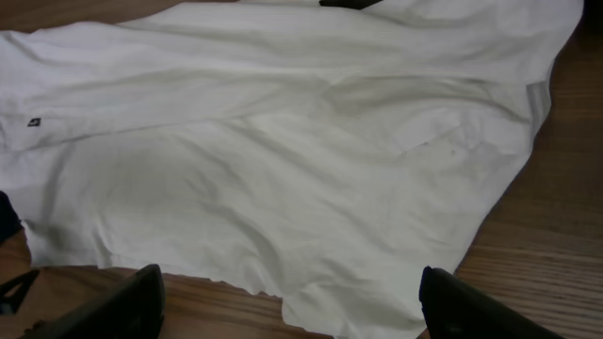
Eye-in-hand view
Input: Need depth of pixel column 456, row 58 from the camera.
(a) 48 centimeters
(b) 14 centimeters
(c) 7 centimeters
(d) 26 centimeters
Output: d
Input: Between pixel column 456, row 192 and pixel column 273, row 279, which is at greater depth?
(a) pixel column 273, row 279
(b) pixel column 456, row 192
Output: a
Input: Could you estimate how far pixel column 307, row 60 is from the camera?
(a) 60 centimeters
(b) 42 centimeters
(c) 30 centimeters
Output: c
Input: the depth at pixel column 448, row 281?
(a) 8 centimeters
(b) 12 centimeters
Output: a
Input: Please identify which of pixel column 503, row 85 and pixel column 173, row 35 is nearest the camera.
(a) pixel column 503, row 85
(b) pixel column 173, row 35
Output: a
